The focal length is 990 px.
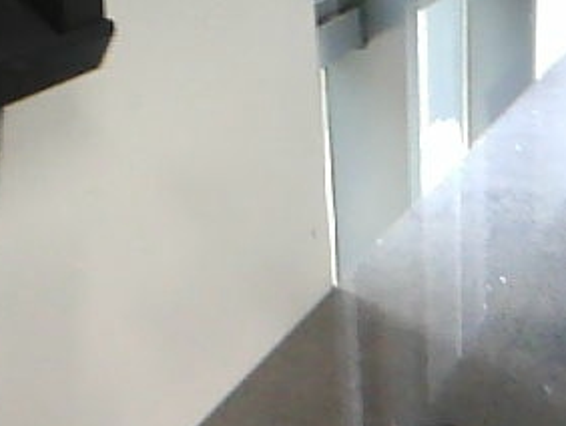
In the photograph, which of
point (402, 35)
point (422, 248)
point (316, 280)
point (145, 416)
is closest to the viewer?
point (145, 416)

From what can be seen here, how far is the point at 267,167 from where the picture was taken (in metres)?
0.780

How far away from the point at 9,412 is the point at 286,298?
347mm

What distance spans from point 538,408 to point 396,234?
0.319 meters

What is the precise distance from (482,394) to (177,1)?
0.360 meters

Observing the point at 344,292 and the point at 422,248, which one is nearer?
the point at 344,292

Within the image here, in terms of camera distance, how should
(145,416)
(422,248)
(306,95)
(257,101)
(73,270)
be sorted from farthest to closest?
(422,248)
(306,95)
(257,101)
(145,416)
(73,270)

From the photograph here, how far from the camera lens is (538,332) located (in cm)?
82.5

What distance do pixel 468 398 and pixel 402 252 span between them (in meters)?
0.256

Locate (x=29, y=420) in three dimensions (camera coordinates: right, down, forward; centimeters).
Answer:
(-14.3, 11.7, 54.5)

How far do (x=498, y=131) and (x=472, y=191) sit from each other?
0.714 ft

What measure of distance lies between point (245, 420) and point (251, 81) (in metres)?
0.249

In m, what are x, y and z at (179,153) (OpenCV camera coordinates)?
(-0.069, -0.040, 0.659)

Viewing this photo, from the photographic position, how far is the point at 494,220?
103.7 cm

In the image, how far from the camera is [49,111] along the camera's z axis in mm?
535

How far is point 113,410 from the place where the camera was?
62.1 centimetres

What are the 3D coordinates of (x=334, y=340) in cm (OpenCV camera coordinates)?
(4.1, 10.4, 82.0)

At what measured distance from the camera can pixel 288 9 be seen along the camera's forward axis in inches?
30.58

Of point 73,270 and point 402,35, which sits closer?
point 73,270

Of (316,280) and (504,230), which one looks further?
(504,230)

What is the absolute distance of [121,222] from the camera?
0.608m

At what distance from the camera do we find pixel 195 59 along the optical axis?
664 mm

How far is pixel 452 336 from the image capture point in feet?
2.696
